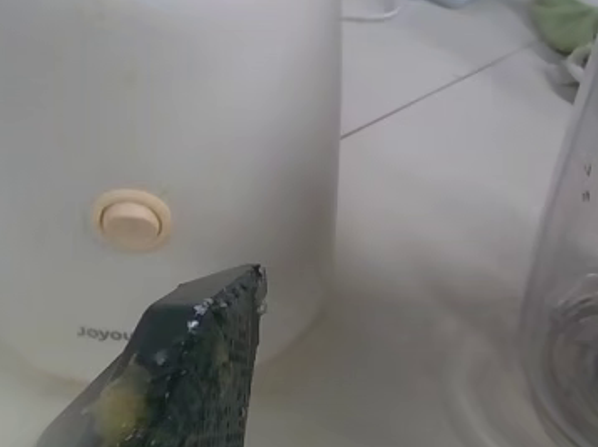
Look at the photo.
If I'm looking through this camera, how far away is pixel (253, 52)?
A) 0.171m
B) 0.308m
A
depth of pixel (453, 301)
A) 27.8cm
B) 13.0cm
A
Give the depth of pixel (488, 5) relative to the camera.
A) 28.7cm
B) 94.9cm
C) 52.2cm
C
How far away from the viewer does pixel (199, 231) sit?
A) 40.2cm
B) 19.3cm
B
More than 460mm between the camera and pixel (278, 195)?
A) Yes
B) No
B
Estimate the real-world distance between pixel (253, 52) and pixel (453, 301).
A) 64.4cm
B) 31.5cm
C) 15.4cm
C
